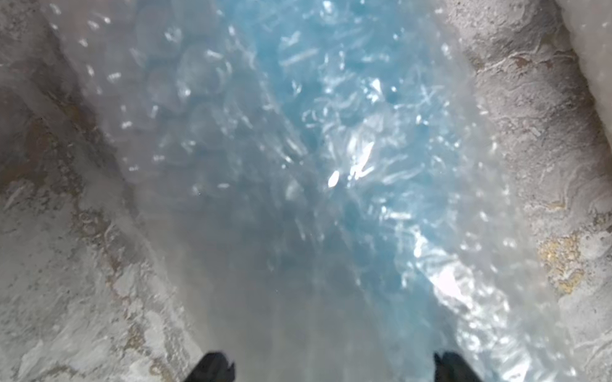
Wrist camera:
The distance between the camera and the point at <13, 368> comes out to 6.8 in.
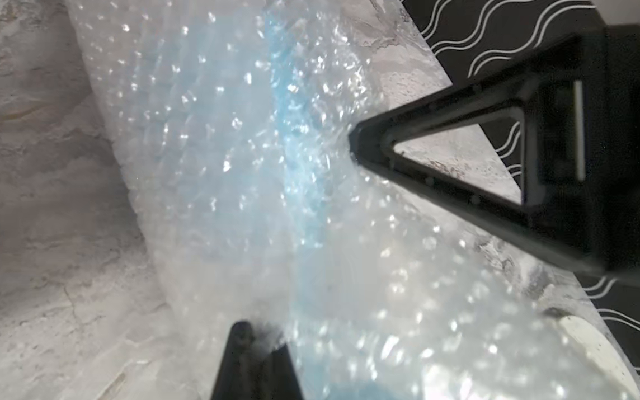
The distance between the camera and the point at <113, 283> comes out to 6.7 in.
